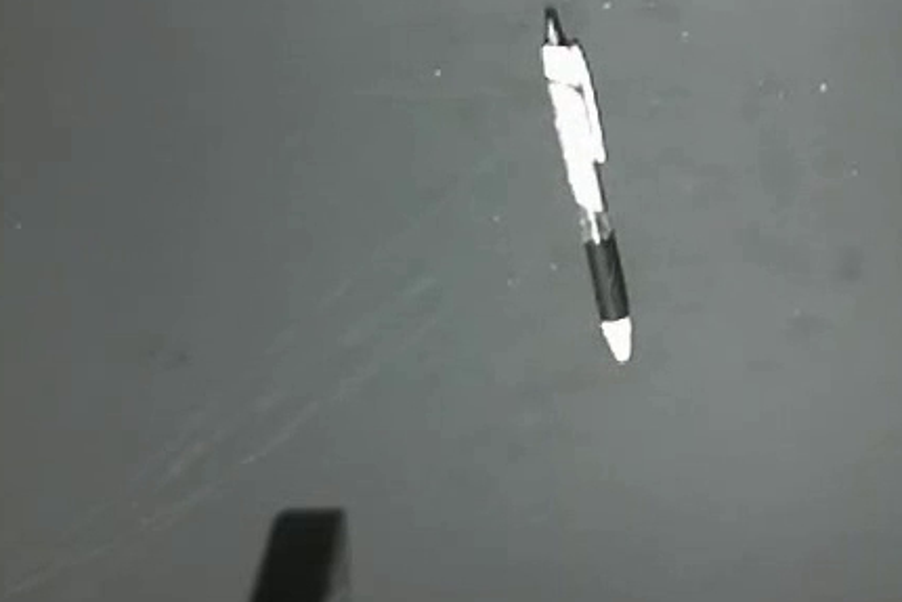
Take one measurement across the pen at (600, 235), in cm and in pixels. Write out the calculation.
Real span ≈ 14.1 cm
Endpoints: (552, 8), (627, 359)
Span in the image = √((627 − 552)² + (359 − 8)²) = 359 px
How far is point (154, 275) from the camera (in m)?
0.613
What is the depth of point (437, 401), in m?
0.631
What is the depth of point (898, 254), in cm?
57.5
